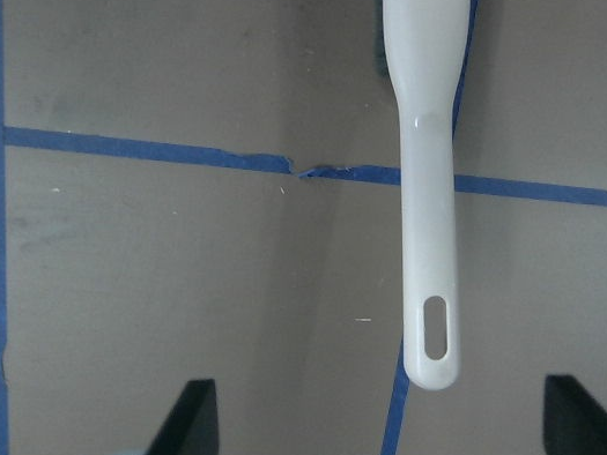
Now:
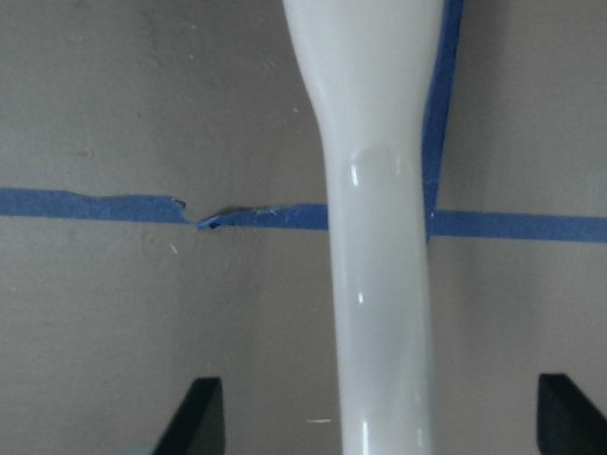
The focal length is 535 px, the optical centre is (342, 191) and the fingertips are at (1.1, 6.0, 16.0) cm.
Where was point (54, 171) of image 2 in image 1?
[215, 136]
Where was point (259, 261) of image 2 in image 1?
[335, 202]
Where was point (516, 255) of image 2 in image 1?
[498, 207]
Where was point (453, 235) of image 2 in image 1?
[459, 190]
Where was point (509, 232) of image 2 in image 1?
[493, 191]
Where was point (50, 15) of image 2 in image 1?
[228, 41]
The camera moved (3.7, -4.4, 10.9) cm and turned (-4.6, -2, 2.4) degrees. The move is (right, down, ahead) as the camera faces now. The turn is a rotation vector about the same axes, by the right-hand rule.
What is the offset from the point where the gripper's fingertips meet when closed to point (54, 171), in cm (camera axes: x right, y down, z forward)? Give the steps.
Match in image 1: (215, 136)
Lens distortion: small
Without the rotation = (215, 136) rotated by (4.6, 2, -2.4) degrees = (230, 98)
Disparity in x = 230 − 54 = 176 px
Pixels from centre = 230 − 342 = -112 px
Depth = (focal length × move right − pixels from centre × move ahead) ÷ disparity = (535 × 3.7 − (-112) × 10.9) ÷ 176 = (1979.5 − (-1220.8)) ÷ 176 = 3200.3 ÷ 176 = 18.2 cm
Right of the camera = (x − centre x) × depth ÷ focal length = (54 − 342) × 18.2 ÷ 535 = -9.8 cm
Down from the camera = (y − centre y) × depth ÷ focal length = (171 − 191) × 18.2 ÷ 535 = -0.7 cm
From the fingertips = (right, down, depth) − fingertips = (-9.8, -0.7, 18.2) − (1.1, 6.0, 16.0) = (-10.9, -6.7, 2.2) cm
If I closed now, would that point be between the fingertips? no
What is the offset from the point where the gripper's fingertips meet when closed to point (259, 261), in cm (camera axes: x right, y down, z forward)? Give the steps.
Match in image 1: (335, 202)
Lens distortion: small
Without the rotation = (335, 202) rotated by (4.6, 2, -2.4) degrees = (353, 159)
Disparity in y = 159 − 261 = -102 px
Pixels from centre = 159 − 191 = -32 px
Depth = (focal length × move down − pixels from centre × move ahead) ÷ disparity = (535 × (-4.4) − (-32) × 10.9) ÷ (-102) = (-2354 − (-348.8)) ÷ (-102) = -2005.2 ÷ (-102) = 19.7 cm
Right of the camera = (x − centre x) × depth ÷ focal length = (259 − 342) × 19.7 ÷ 535 = -3.1 cm
Down from the camera = (y − centre y) × depth ÷ focal length = (261 − 191) × 19.7 ÷ 535 = 2.6 cm
From the fingertips = (right, down, depth) − fingertips = (-3.1, 2.6, 19.7) − (1.1, 6.0, 16.0) = (-4.2, -3.4, 3.7) cm
If I closed now, would that point be between the fingertips? no
